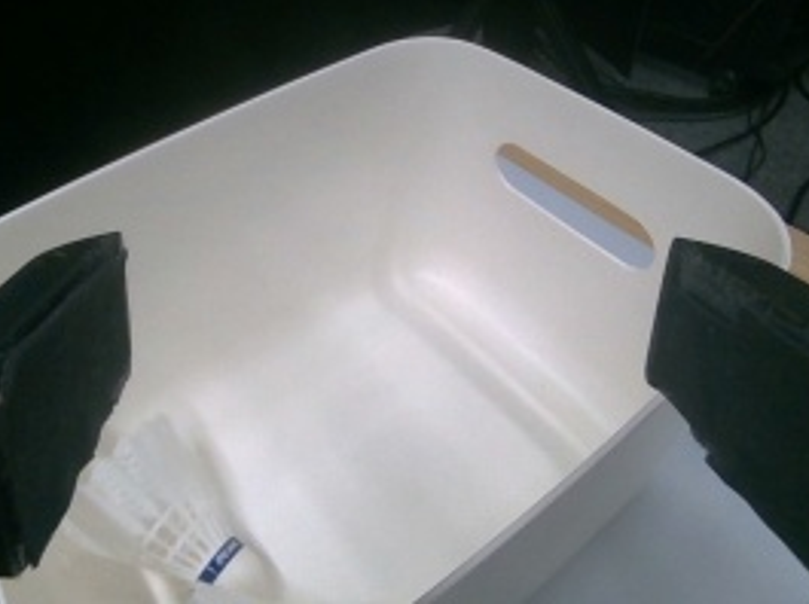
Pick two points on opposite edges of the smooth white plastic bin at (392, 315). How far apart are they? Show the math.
Real span: about 23.2 cm
Edge pixels: (226, 491), (450, 40)
Span in the image = sqrt((450 - 226)^2 + (491 - 40)^2) = 504 px
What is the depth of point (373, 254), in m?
0.369
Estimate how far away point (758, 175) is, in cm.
133.2
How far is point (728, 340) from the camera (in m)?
0.078
